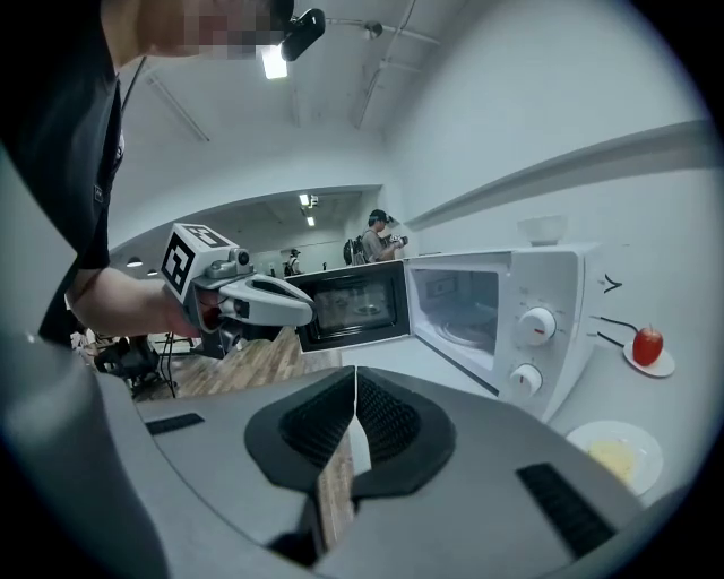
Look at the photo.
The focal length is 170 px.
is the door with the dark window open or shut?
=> wide open
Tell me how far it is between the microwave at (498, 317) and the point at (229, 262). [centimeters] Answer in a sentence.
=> That's roughly 38.9 cm.
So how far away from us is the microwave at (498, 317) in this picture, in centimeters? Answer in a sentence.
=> I'd say 22.5 cm.
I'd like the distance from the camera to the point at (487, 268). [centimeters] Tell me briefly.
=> Estimated at 23.2 cm.
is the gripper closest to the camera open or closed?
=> closed, tips together
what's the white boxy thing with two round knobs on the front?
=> it's a white microwave.
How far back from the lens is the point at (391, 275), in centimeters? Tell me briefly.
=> Around 50.2 cm.
